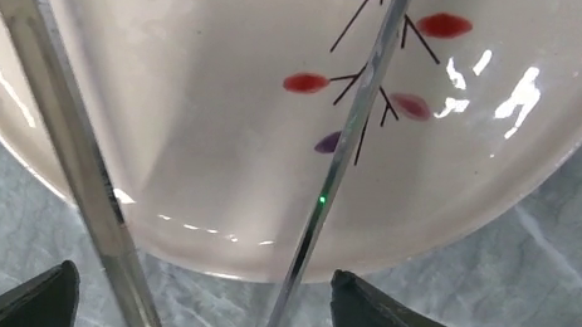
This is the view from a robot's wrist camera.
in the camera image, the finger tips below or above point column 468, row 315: above
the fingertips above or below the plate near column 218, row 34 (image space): below
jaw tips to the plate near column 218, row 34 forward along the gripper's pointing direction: 2.2 in
